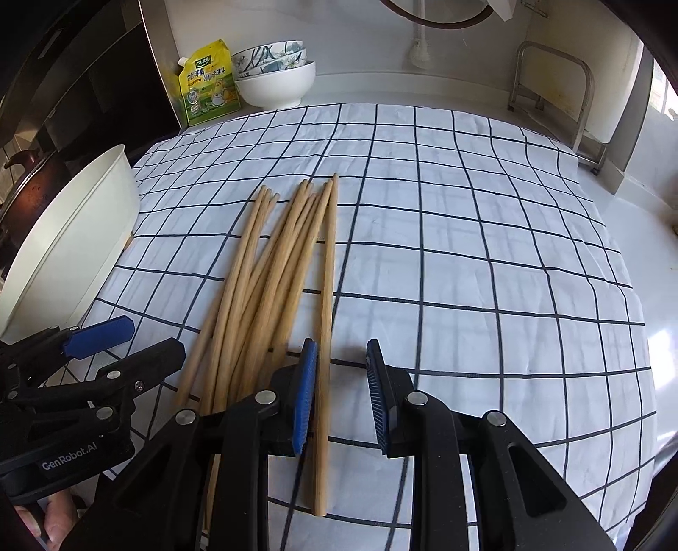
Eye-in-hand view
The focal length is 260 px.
**What distance separates point <224, 244> from the camera?
A. 0.355 meters
B. 0.045 meters
C. 0.179 meters
D. 0.090 meters**
C.

**What's the camera depth reading for point <293, 499>?
A. 0.050 meters
B. 0.089 meters**
B.

**Where along the depth axis is point <384, 157>, counting from the camera?
A. 0.783 meters
B. 0.121 meters
C. 0.225 meters
D. 0.420 meters**
C.

**camera to point <556, 242> distance pls
A. 0.070 meters
B. 0.331 meters
C. 0.153 meters
D. 0.032 meters**
C.

**what depth is point <354, 239> at
A. 0.106 meters
B. 0.042 meters
C. 0.067 meters
D. 0.169 meters**
D.

**Based on this photo, what's the distance between point <293, 499> and point <354, 239>?
A. 0.596 meters
B. 0.304 meters
C. 0.079 meters
D. 0.155 meters**
D.

**How far does point <254, 109> lie from the point of view of this shot?
A. 0.100 meters
B. 0.196 meters
C. 0.382 meters**
C.

